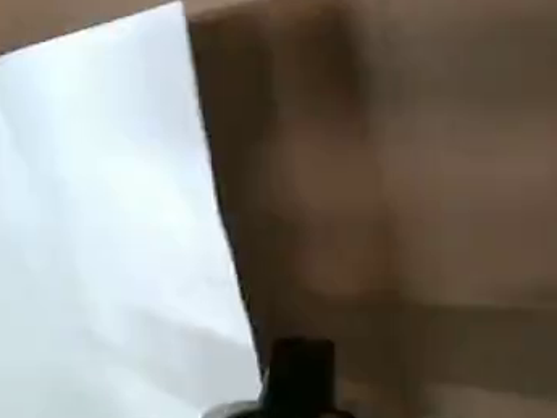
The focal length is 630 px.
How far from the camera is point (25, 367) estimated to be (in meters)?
0.299

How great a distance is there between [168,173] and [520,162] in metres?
0.102

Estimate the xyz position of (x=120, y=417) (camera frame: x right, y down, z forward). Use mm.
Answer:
(-62, 82, 265)

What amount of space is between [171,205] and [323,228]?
5.0 cm

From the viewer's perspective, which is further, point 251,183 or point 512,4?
point 251,183

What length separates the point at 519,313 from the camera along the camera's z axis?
14.6 centimetres

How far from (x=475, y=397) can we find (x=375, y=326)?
0.103ft

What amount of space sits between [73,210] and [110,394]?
80 millimetres

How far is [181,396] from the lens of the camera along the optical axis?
23.0 cm

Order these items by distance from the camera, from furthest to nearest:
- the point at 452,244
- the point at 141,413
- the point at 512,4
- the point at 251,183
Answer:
the point at 141,413, the point at 251,183, the point at 452,244, the point at 512,4

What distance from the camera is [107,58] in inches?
7.37

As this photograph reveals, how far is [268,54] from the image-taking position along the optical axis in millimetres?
164

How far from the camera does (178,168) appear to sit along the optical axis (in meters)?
0.186

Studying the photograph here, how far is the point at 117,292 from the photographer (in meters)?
0.234

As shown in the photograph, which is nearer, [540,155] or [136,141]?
[540,155]

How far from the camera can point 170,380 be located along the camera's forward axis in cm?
23.1

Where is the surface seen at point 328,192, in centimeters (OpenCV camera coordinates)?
(1.4, -0.4, 16.8)

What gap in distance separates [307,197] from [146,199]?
0.188ft

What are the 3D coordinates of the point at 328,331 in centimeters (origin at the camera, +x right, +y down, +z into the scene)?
(1.5, 3.5, 18.5)

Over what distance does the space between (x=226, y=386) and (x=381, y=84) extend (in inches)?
4.51

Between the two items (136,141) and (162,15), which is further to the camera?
(136,141)

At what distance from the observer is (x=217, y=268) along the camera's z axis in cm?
19.3

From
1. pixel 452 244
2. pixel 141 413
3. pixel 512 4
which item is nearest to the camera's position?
pixel 512 4
